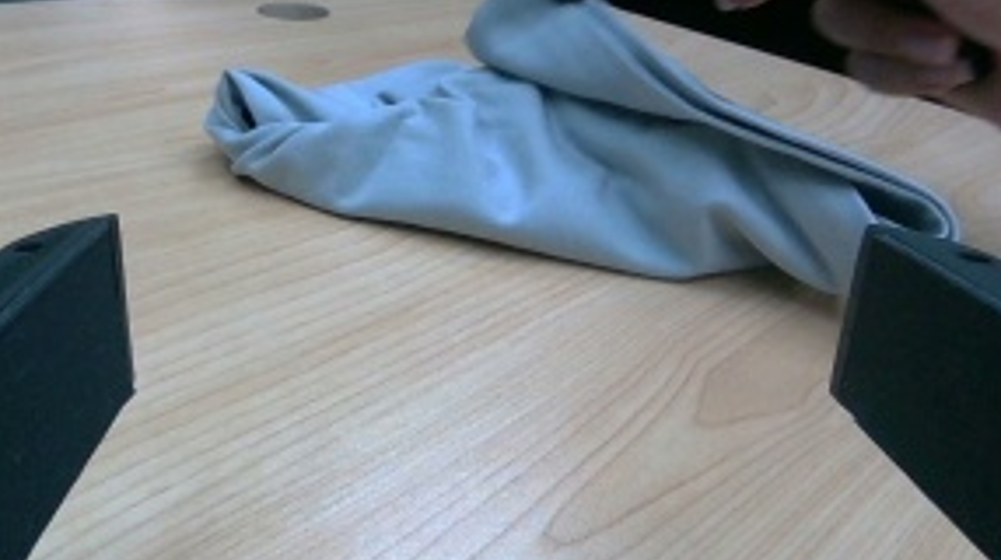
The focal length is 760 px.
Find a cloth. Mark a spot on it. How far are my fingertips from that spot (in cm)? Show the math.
Where the fingertips would meet: pixel (467, 236), depth ≈ 11.4 cm
Cloth: pixel (565, 152), depth ≈ 26.8 cm
Forward = object depth − fingertip depth = 26.8 − 11.4 = 15.4 cm
Right of the fingertips ≈ 4.8 cm
Down from the fingertips ≈ -1.9 cm
Distance = √(forward² + right² + down²) = √(15.4² + 4.8² + (-1.9)²) = 16.2 cm
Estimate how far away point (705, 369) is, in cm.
21.0
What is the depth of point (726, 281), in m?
0.252
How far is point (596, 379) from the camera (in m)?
0.202
